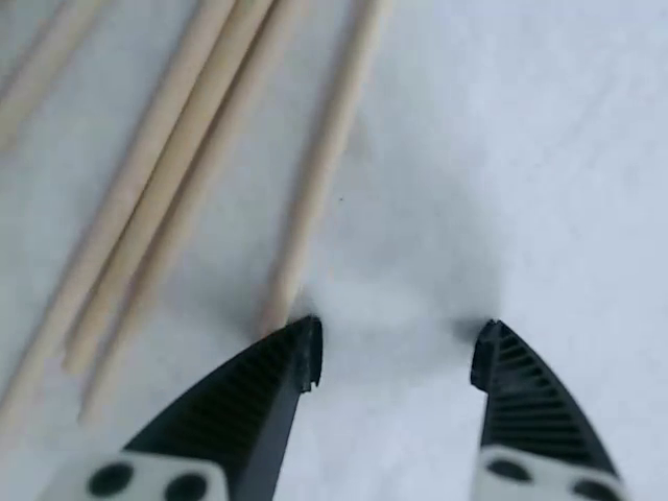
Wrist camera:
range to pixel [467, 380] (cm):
14.5
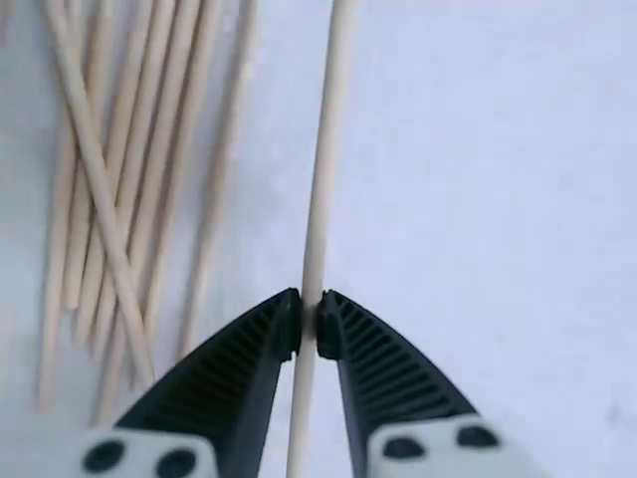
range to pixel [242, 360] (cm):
10.2
